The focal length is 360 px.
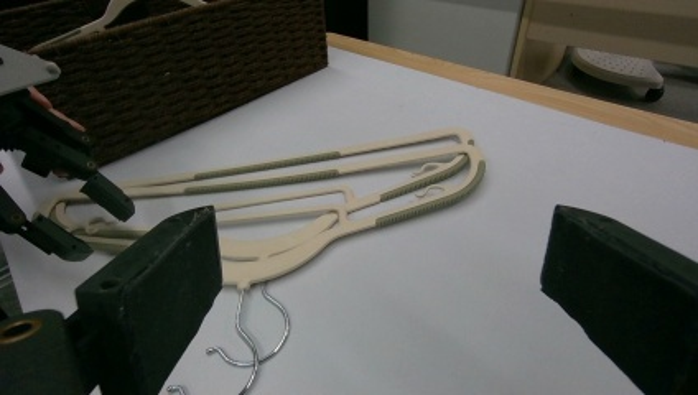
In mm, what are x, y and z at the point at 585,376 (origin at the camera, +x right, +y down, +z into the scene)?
(129, 97, 193)

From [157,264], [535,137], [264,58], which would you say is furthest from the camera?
[264,58]

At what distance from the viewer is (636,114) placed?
41.3 centimetres

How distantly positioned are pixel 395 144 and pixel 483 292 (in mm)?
182

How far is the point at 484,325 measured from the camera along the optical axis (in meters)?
0.22

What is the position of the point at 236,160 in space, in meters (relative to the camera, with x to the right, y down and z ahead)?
(-0.118, -0.039, 0.376)

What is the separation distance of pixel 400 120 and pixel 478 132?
0.279 feet

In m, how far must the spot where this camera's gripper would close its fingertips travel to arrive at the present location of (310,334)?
0.14

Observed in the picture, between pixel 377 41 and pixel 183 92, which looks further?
pixel 377 41

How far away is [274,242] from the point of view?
0.28 m

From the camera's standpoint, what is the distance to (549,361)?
20.0 centimetres

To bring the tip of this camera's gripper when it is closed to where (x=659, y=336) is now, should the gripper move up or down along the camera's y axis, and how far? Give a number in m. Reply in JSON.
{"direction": "down", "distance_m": 0.019}

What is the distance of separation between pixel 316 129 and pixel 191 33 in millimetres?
169

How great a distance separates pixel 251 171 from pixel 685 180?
1.268ft

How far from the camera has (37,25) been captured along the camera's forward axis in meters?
0.48

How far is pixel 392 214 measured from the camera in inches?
11.46

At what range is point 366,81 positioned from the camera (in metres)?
0.49

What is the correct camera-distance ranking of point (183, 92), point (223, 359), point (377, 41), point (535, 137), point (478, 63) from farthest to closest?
point (377, 41) > point (478, 63) > point (183, 92) > point (535, 137) > point (223, 359)

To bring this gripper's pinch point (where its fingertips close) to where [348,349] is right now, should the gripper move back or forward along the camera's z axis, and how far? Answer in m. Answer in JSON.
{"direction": "forward", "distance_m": 0.102}

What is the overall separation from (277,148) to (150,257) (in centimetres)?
32.6

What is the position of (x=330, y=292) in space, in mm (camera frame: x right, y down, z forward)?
(-13, 65, 247)

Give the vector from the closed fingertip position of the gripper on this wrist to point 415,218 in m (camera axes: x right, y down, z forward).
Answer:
(0.046, 0.011, 0.181)

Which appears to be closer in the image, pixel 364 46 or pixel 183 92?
pixel 183 92

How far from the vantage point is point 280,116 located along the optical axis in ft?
1.44

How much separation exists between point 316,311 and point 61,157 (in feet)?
0.70

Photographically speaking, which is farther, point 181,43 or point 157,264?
point 181,43

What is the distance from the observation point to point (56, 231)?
23.6 cm
